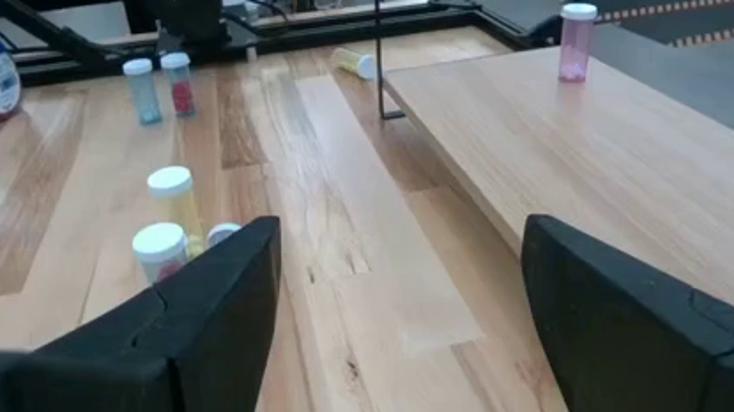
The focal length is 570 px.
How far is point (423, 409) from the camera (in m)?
0.266
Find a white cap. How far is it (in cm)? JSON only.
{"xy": [161, 237], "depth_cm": 29.8}
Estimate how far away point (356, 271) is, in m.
0.357
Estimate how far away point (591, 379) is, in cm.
8.0
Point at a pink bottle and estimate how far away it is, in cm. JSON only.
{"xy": [579, 13], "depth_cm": 45.9}
